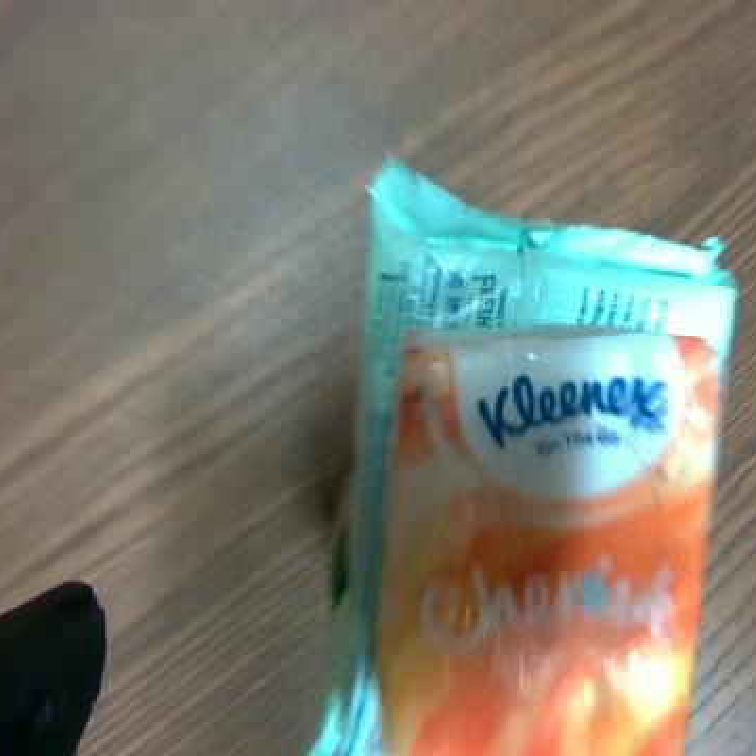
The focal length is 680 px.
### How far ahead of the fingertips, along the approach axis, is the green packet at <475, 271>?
About 2.1 inches.

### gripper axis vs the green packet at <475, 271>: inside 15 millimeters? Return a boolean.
False

